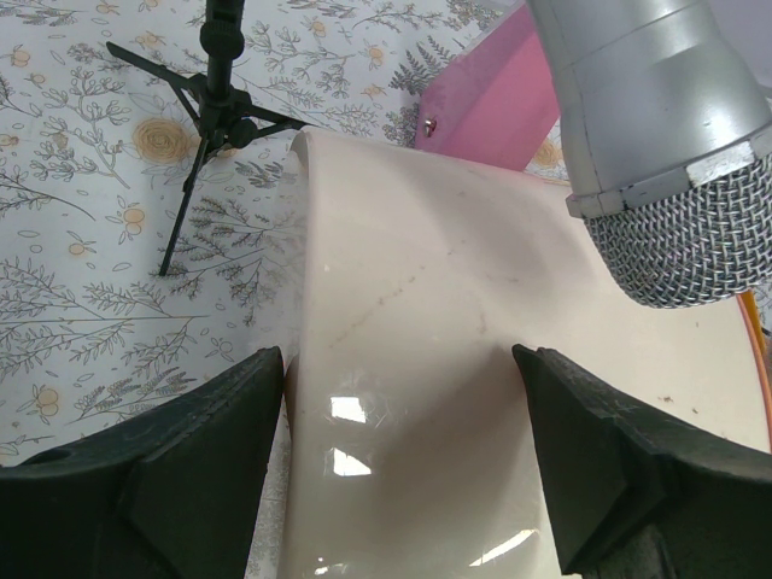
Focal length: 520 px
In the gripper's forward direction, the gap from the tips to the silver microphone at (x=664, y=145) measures 0.4 inches.
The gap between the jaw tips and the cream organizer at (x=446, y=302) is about 0.8 inches.
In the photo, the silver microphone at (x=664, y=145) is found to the right of the gripper.
